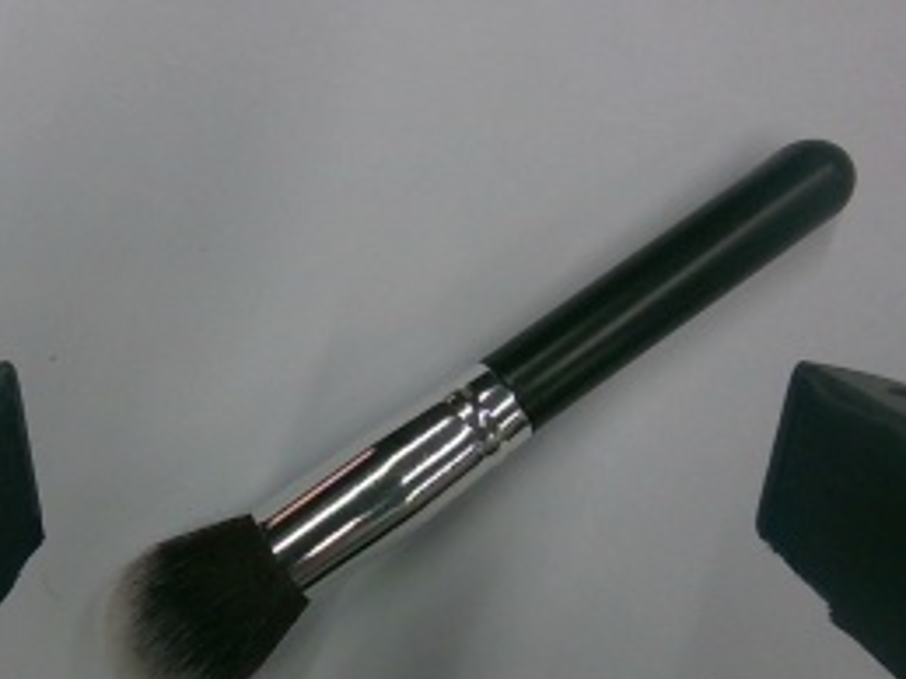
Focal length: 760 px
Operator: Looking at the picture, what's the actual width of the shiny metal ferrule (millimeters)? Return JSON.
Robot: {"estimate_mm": 16}
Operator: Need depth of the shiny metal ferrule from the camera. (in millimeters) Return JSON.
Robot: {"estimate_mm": 135}
